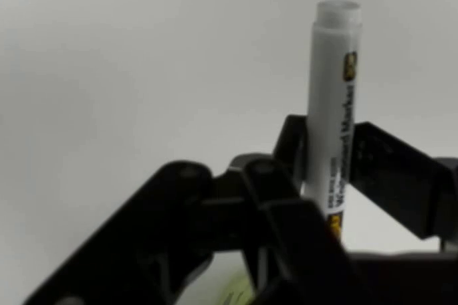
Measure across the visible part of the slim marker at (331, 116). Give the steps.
True size ≈ 1.4 cm
Edges: (307, 115), (354, 118)
Size in the image = √((354 - 307)² + (118 - 115)²) = 47 px
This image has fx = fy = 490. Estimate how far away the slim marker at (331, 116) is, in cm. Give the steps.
Distance = focal length · true size / size in the image = 490 · 1.4 / 47 = 14.6 cm
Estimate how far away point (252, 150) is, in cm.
32.8
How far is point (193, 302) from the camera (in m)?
0.105
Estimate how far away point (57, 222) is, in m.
0.294
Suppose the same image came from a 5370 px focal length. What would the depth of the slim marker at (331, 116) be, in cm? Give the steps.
Distance = focal length · true size / size in the image = 5370 · 1.4 / 47 = 160.0 cm
